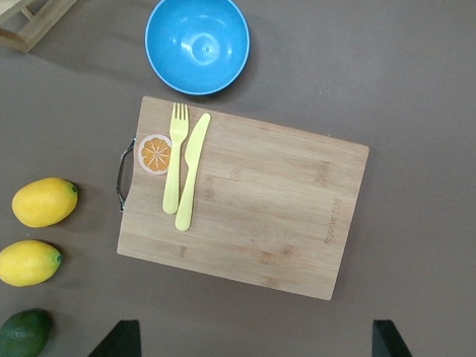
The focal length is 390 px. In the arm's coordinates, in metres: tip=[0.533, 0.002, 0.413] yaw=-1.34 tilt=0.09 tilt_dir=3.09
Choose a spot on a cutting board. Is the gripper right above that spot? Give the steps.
Cutting board: pixel (277, 188)
Going straight down, the gripper lands at: (282, 175)
Error right in the image ~ -0.007 m
Error up in the image ~ -0.018 m
Image right, in the arm's axes = (cos(yaw), sin(yaw)) = (cos(-1.34), sin(-1.34)) = (0.229, -0.973)
Image up, in the arm's axes = (-sin(yaw), cos(yaw)) = (0.973, 0.229)
Move = error right * image right + error up * image up = -0.007 * (0.229, -0.973) + (-0.018) * (0.973, 0.229) = (-0.019, 0.003) m
Goal = tip + move = (0.533, 0.002) + (-0.019, 0.003) = (0.514, 0.005) m
Length of the move = sqrt((-0.019)**2 + 0.003**2) = 0.019 m
Lined up (within 0.02 m)? 0.019 < 0.02, so yes
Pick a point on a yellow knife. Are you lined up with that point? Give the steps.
Yellow knife: pixel (194, 147)
Going straight down, the gripper lands at: (282, 175)
Error right in the image ~ -0.123 m
Error up in the image ~ 0.042 m
Image right, in the arm's axes = (cos(yaw), sin(yaw)) = (cos(-1.34), sin(-1.34)) = (0.229, -0.973)
Image up, in the arm's axes = (-sin(yaw), cos(yaw)) = (0.973, 0.229)
Move = error right * image right + error up * image up = -0.123 * (0.229, -0.973) + 0.042 * (0.973, 0.229) = (0.013, 0.129) m
Goal = tip + move = (0.533, 0.002) + (0.013, 0.129) = (0.546, 0.131) m
Length of the move = sqrt(0.013**2 + 0.129**2) = 0.130 m
Lined up (within 0.02 m)? 0.130 >= 0.02, so no
